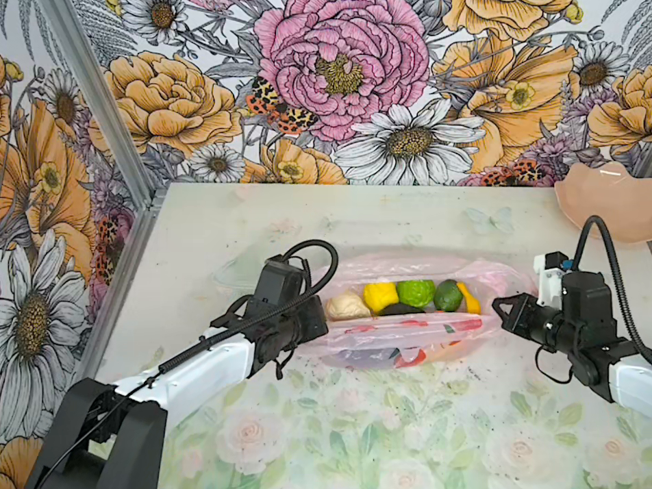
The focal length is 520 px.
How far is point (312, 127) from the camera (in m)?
1.139
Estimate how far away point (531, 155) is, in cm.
120.5
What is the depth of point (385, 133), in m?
1.152
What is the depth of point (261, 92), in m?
1.075
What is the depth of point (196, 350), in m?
0.570
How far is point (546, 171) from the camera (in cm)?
124.9
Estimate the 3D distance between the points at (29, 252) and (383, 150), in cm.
71.3
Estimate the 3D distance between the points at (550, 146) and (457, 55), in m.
0.330
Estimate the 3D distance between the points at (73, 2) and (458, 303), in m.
0.891
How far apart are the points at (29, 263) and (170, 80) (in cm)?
43.9
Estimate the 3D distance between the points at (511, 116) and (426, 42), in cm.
26.3
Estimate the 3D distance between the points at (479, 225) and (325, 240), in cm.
50.7
